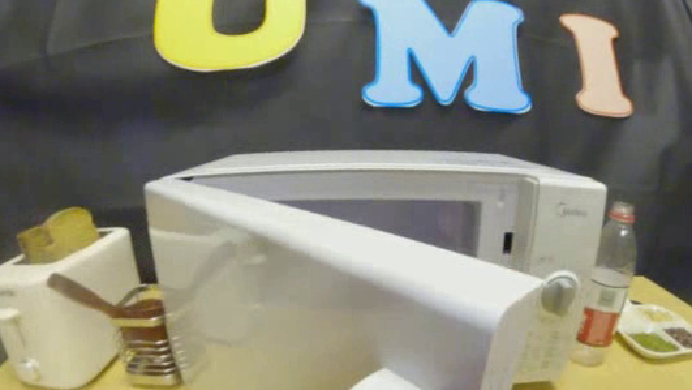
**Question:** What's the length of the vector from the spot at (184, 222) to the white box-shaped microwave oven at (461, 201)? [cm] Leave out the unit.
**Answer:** 24.8

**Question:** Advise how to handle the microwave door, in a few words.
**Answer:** Push it gently by its edge.

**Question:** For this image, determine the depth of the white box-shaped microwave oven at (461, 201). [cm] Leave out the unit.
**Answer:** 38.6

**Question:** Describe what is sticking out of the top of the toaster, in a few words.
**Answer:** Slices of bread.

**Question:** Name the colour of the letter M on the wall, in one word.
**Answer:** Blue

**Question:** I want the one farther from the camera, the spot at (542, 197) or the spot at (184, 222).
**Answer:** spot at (542, 197)

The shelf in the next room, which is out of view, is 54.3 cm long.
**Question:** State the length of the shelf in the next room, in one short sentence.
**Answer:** The shelf in the next room is 54.3 cm long.

